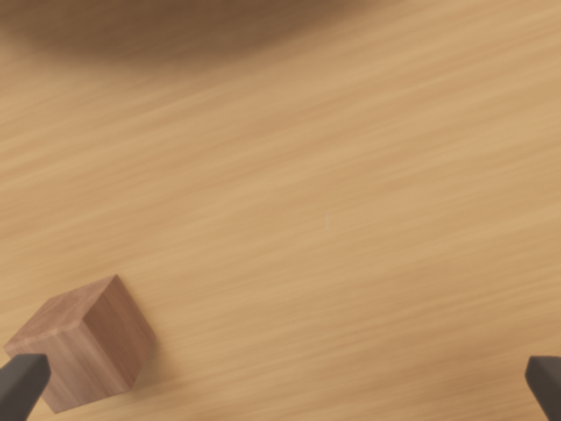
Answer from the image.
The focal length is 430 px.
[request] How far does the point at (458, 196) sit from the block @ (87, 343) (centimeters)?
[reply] 10.5 cm
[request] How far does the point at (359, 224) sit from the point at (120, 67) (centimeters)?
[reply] 7.6 cm
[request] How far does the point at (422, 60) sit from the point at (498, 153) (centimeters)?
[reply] 3.2 cm
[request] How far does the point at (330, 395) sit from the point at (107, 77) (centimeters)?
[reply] 11.9 cm
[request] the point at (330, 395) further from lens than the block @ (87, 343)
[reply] Yes
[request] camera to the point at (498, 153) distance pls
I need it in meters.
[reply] 0.113 m
